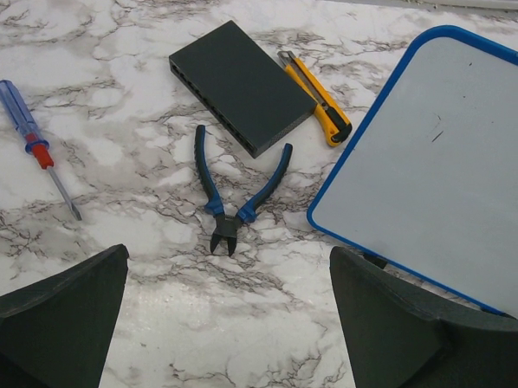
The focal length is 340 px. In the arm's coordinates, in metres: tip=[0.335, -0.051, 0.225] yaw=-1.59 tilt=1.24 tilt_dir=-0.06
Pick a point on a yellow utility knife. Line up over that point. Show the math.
Yellow utility knife: at (333, 120)
Going straight down, the gripper lands at: (212, 302)
Offset right in the image ~ 0.137 m
Offset up in the image ~ 0.209 m
Image right, in the arm's axes = (cos(yaw), sin(yaw)) = (cos(-1.59), sin(-1.59)) = (-0.019, -1.000)
Image up, in the arm's axes = (-sin(yaw), cos(yaw)) = (1.000, -0.019)
Move = offset right * image right + offset up * image up = 0.137 * (-0.019, -1.000) + 0.209 * (1.000, -0.019) = (0.206, -0.141) m
Goal = tip + move = (0.335, -0.051) + (0.206, -0.141) = (0.541, -0.192) m
Length of the move = sqrt(0.206**2 + (-0.141)**2) = 0.250 m
Lined up before moving (within 0.02 m)? 0.250 >= 0.02, so no
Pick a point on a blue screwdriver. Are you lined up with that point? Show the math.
Blue screwdriver: at (9, 94)
Going straight down, the gripper lands at: (212, 302)
Offset right in the image ~ -0.233 m
Offset up in the image ~ 0.218 m
Image right, in the arm's axes = (cos(yaw), sin(yaw)) = (cos(-1.59), sin(-1.59)) = (-0.019, -1.000)
Image up, in the arm's axes = (-sin(yaw), cos(yaw)) = (1.000, -0.019)
Move = offset right * image right + offset up * image up = -0.233 * (-0.019, -1.000) + 0.218 * (1.000, -0.019) = (0.222, 0.229) m
Goal = tip + move = (0.335, -0.051) + (0.222, 0.229) = (0.557, 0.178) m
Length of the move = sqrt(0.222**2 + 0.229**2) = 0.319 m
Lined up (within 0.02 m)? 0.319 >= 0.02, so no
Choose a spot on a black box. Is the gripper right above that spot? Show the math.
Black box: at (249, 93)
Going straight down, the gripper lands at: (212, 302)
Offset right in the image ~ 0.034 m
Offset up in the image ~ 0.235 m
Image right, in the arm's axes = (cos(yaw), sin(yaw)) = (cos(-1.59), sin(-1.59)) = (-0.019, -1.000)
Image up, in the arm's axes = (-sin(yaw), cos(yaw)) = (1.000, -0.019)
Move = offset right * image right + offset up * image up = 0.034 * (-0.019, -1.000) + 0.235 * (1.000, -0.019) = (0.234, -0.038) m
Goal = tip + move = (0.335, -0.051) + (0.234, -0.038) = (0.569, -0.089) m
Length of the move = sqrt(0.234**2 + (-0.038)**2) = 0.237 m
Lined up (within 0.02 m)? 0.237 >= 0.02, so no
